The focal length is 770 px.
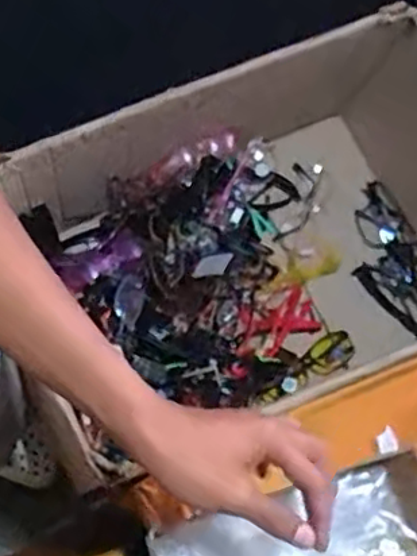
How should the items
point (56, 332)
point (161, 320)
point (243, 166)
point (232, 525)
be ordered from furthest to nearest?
point (243, 166)
point (161, 320)
point (232, 525)
point (56, 332)

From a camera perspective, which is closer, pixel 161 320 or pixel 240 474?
pixel 240 474

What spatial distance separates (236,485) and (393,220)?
66.2cm

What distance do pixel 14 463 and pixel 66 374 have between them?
93.0 cm

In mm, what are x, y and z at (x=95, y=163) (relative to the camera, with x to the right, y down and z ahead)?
(-129, -128, 867)

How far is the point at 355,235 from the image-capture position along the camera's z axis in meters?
1.050

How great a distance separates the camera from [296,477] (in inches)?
19.44

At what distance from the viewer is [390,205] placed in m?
1.060

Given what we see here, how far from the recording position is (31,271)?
1.515ft

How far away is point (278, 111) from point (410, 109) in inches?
8.39

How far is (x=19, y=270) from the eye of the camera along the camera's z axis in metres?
0.457

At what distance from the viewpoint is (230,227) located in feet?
3.180

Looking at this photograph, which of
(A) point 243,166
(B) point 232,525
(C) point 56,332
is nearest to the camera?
(C) point 56,332

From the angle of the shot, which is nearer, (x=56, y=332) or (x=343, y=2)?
(x=56, y=332)

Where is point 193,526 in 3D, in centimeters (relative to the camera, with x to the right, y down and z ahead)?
(-1.3, 21.1, 64.1)

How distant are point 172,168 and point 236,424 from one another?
0.526 metres

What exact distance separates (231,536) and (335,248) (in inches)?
19.50

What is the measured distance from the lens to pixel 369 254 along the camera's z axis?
1.043 meters

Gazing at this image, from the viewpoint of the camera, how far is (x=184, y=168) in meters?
0.956

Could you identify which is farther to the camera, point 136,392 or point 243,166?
point 243,166

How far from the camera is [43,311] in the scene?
462mm

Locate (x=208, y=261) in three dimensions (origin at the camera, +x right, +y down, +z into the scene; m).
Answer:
(-0.001, -0.019, 0.932)

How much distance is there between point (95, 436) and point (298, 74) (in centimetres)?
71.5
